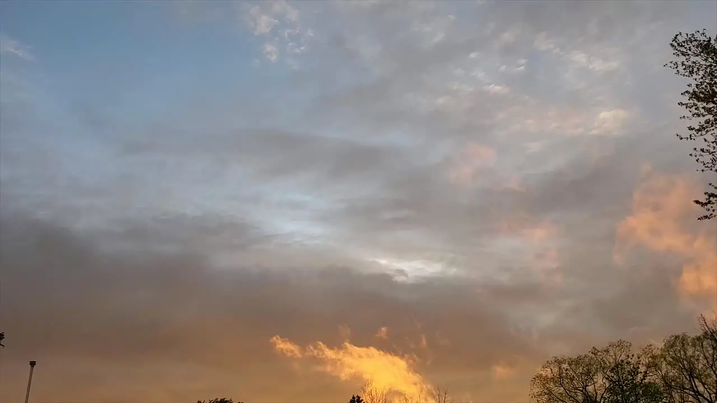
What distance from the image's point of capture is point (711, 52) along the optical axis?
27.4m

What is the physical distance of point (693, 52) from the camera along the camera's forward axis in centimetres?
2780

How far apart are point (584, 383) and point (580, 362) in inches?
100

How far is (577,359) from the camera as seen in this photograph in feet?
232

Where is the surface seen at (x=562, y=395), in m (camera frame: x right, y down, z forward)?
(25.16, 23.91, 69.94)

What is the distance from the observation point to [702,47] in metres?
27.7

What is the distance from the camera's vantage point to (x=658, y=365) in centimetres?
6372

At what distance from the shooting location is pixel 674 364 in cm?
6156

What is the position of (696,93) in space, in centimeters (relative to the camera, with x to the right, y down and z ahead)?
(1633, -521, 2742)

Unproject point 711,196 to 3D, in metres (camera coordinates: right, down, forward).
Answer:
(16.96, -0.23, 27.27)

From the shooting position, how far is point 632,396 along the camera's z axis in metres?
66.8

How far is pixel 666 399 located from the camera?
2491 inches

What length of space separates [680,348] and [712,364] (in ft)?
10.7

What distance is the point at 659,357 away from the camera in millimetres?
63594

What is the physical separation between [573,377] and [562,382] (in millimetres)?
1525
